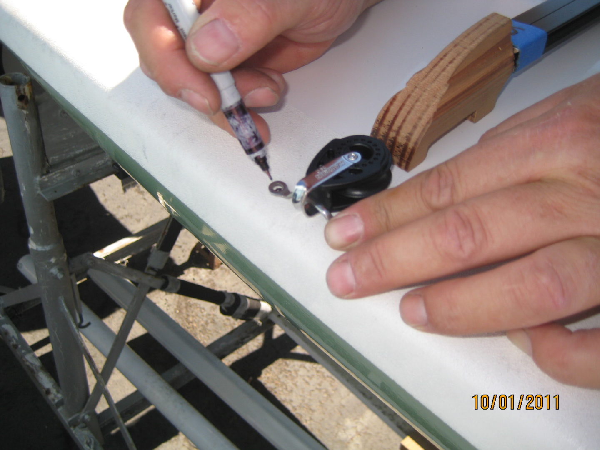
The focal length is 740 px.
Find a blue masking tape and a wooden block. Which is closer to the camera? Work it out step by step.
Blue masking tape: pixel (527, 43), depth ~ 27.8 cm
Wooden block: pixel (447, 91), depth ~ 25.1 cm
Compare the depths: 25.1 < 27.8
Answer: wooden block
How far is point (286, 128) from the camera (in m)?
0.27
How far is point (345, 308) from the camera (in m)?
0.23
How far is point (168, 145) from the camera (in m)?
0.27
